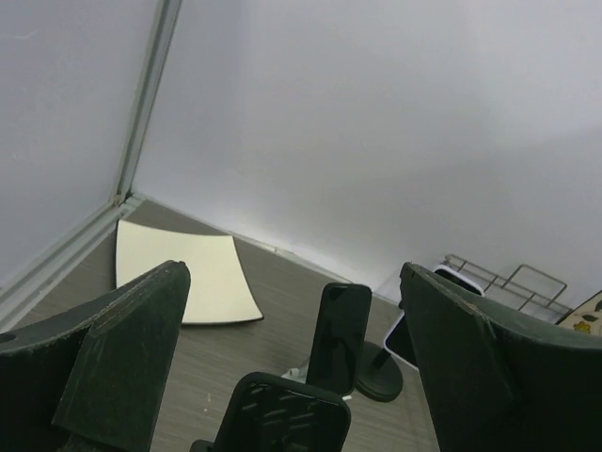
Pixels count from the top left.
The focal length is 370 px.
Q1. How far back from the lens is pixel <367, 266>?
a: 19.1 cm
b: 40.1 cm
c: 83.9 cm
d: 9.1 cm
A1. c

Q2. How far back from the lens is pixel <340, 289>?
a: 71.0 cm
b: 45.6 cm
A2. b

Q3. How far back from the lens is pixel <47, 238>?
a: 82.1 cm
b: 55.7 cm
A3. b

Q4. How far back from the lens is pixel <175, 326>?
a: 85.0 cm
b: 25.0 cm
c: 46.1 cm
d: 13.5 cm
A4. d

